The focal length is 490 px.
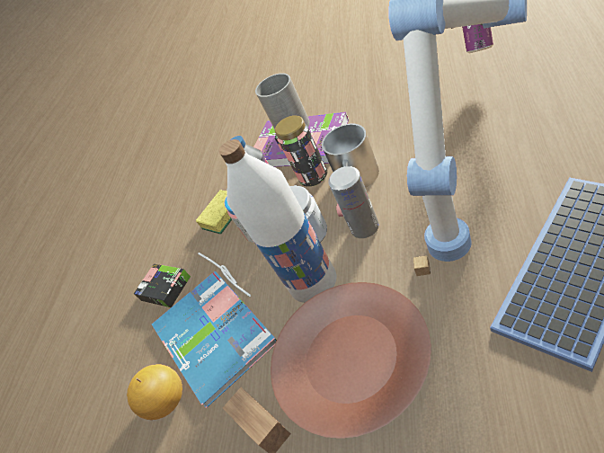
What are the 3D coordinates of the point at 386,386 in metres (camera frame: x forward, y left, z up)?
(0.677, -0.118, -0.222)

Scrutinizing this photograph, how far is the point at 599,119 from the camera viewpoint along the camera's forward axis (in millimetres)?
852

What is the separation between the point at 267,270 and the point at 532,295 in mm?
453

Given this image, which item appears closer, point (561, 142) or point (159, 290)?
point (561, 142)

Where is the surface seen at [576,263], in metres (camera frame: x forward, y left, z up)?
(0.679, -0.387, -0.053)

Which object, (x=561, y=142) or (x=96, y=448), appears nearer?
(x=96, y=448)

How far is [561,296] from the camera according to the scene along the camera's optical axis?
65.8 centimetres

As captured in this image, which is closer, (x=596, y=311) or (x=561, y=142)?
(x=596, y=311)

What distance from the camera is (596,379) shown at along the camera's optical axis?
589 mm

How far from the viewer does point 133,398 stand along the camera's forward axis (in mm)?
746

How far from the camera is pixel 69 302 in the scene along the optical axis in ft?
3.491

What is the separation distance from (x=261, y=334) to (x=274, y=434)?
0.177 metres

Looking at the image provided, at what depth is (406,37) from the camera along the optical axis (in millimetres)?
610

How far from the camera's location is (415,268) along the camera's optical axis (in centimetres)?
76.6

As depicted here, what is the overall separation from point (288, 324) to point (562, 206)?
46.8 cm

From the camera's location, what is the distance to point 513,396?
0.612m
